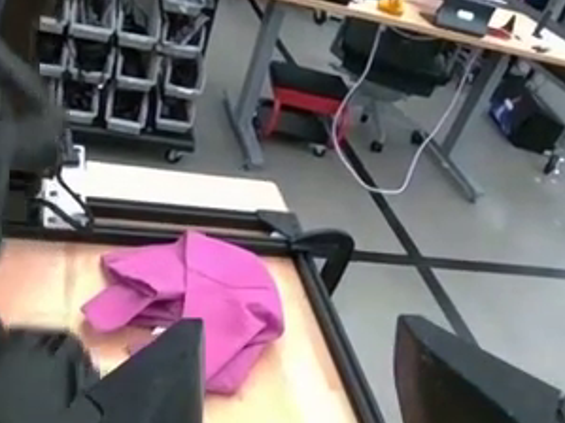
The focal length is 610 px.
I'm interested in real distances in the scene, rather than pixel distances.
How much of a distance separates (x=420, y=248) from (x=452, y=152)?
1.01m

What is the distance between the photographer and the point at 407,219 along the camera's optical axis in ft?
9.19

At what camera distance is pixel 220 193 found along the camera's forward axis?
35.61 inches

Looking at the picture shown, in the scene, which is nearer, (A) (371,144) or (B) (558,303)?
(B) (558,303)

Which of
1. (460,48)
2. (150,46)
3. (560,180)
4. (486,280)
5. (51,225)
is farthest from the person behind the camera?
(560,180)

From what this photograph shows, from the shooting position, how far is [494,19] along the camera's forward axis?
2988 mm

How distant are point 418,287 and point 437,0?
1252 millimetres

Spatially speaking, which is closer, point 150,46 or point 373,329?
point 373,329

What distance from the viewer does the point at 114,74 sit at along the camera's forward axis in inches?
90.95

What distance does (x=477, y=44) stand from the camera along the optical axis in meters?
2.65

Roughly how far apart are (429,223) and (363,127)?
85.9 centimetres

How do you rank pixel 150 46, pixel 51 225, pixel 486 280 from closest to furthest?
1. pixel 51 225
2. pixel 150 46
3. pixel 486 280

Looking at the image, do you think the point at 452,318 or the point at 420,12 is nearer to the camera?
the point at 452,318

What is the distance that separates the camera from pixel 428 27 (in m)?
2.54

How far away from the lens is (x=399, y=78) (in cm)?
312.2

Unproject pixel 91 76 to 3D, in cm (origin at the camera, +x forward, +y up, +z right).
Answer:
(228.9, 51.2, -72.7)

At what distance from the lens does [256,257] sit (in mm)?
758

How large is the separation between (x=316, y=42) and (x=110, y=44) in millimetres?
2353

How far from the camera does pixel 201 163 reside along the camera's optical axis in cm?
263.8

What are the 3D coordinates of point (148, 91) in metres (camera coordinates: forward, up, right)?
(2.386, 0.470, -0.530)

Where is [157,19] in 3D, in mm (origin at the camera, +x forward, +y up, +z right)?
(2237, 702, -461)

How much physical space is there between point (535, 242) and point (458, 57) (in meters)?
1.11

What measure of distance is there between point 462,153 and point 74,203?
3.21 metres
